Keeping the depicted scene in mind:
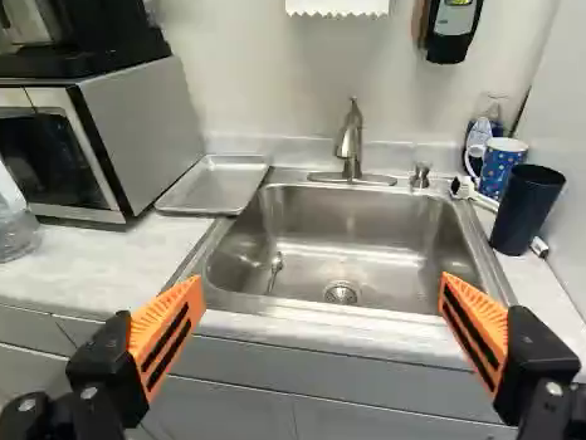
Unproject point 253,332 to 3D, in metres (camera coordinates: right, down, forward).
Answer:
(-0.062, 0.182, 0.497)

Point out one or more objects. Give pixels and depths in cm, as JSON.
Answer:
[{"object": "microwave", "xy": [137, 131], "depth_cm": 69.8}, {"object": "countertop", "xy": [93, 265], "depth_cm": 64.1}]

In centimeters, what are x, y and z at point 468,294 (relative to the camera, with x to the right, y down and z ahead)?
(8.9, 3.8, 14.5)

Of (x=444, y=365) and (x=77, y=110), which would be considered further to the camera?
(x=77, y=110)

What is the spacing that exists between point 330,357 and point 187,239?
0.396m

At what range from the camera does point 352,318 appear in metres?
0.488

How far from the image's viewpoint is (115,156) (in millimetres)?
644

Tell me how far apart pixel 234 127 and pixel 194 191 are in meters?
0.262

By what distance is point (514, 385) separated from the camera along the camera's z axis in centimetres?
10.7

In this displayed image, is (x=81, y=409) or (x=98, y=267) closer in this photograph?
(x=81, y=409)

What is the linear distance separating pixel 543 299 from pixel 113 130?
86.9 cm

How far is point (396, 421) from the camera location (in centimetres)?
59.1

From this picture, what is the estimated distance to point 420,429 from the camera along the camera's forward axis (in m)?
0.598

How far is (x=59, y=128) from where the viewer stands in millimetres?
588

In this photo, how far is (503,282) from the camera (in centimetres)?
51.8

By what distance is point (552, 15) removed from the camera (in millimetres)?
612

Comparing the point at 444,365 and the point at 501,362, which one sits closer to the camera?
the point at 501,362

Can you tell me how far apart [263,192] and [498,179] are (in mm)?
610
